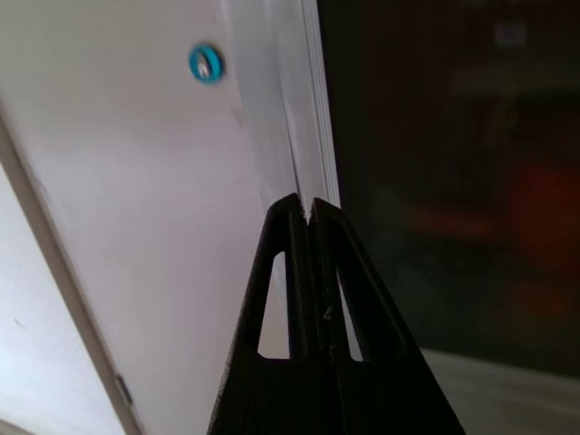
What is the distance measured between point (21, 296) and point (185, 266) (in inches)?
20.16

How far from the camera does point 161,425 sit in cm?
120.5

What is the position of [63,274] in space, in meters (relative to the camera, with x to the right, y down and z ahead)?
(-0.479, 0.119, 1.019)

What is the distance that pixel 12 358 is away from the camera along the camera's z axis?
1.307 m

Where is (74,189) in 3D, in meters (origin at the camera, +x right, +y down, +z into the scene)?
(-0.391, -0.052, 0.879)

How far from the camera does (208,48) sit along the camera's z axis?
0.617 metres

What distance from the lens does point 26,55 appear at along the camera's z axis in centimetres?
76.3

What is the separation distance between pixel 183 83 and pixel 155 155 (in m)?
0.139

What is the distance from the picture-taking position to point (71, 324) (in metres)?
1.074

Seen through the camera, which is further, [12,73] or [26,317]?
[26,317]

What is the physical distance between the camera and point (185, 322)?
939mm

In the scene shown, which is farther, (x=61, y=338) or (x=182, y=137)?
(x=61, y=338)

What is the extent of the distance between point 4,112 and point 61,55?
0.211 m

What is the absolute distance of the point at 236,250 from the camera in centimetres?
78.5

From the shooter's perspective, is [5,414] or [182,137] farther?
[5,414]

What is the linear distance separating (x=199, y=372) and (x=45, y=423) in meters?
0.771

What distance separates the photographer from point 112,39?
67.9 centimetres
